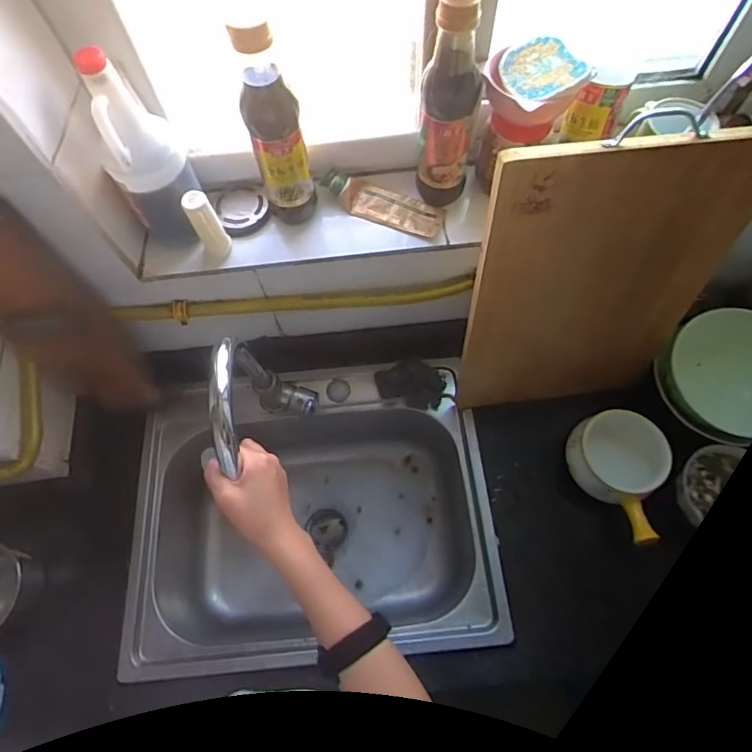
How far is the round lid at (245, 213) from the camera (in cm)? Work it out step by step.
Edge pixels: (216, 212), (270, 212)
Actual size ≈ 7.3 cm
Size in the image = 270 - 216 = 54 px
Focal length ≈ 480 px
Distance from the camera = focal length · actual size / size in the image = 480 · 7.3 / 54 = 64.9 cm
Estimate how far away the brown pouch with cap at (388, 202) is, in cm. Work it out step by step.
Edge pixels: (318, 183), (442, 227)
Actual size ≈ 17.5 cm
Size in the image = √((442 - 318)² + (227 - 183)²) = 132 px
Distance from the camera = focal length · actual size / size in the image = 480 · 17.5 / 132 = 63.6 cm
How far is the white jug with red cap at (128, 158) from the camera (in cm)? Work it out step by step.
Edge pixels: (73, 58), (196, 240)
Actual size ≈ 24.8 cm
Size in the image = √((196 - 73)² + (240 - 58)²) = 220 px
Distance from the camera = focal length · actual size / size in the image = 480 · 24.8 / 220 = 54.1 cm
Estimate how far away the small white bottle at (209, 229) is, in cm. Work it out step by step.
Edge pixels: (187, 191), (225, 258)
Actual size ≈ 9.4 cm
Size in the image = √((225 - 187)² + (258 - 191)²) = 77 px
Distance from the camera = focal length · actual size / size in the image = 480 · 9.4 / 77 = 58.6 cm
